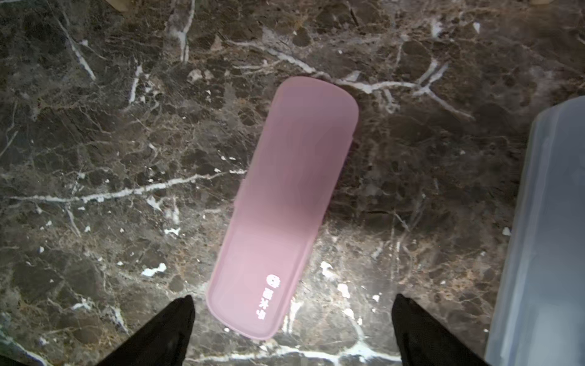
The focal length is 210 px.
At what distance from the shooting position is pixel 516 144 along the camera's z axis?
0.553 feet

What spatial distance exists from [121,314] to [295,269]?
0.203 meters

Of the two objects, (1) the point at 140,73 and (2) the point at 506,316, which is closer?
(2) the point at 506,316

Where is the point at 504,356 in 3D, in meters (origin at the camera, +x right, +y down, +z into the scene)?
(0.170, 0.129, 0.164)

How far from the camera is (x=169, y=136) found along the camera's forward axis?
0.217 metres

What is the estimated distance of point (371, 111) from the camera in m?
0.187

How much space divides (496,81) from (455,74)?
3.1cm

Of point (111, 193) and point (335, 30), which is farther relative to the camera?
point (111, 193)

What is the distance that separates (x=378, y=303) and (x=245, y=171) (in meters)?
0.165

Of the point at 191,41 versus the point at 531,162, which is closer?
the point at 531,162

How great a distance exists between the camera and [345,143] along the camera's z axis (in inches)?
7.46

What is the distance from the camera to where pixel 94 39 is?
234 millimetres

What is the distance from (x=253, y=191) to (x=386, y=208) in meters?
0.122

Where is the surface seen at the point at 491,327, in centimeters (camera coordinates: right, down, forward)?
(16.1, 10.9, 16.6)

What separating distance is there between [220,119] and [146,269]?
0.169 metres

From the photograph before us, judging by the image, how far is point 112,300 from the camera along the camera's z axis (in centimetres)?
22.4

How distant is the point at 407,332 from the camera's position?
82 mm

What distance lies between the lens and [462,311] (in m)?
0.170

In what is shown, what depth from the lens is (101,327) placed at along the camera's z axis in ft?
0.741

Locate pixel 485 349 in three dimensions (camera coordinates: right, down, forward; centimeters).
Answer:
(15.7, 12.6, 16.7)

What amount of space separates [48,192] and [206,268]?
215mm
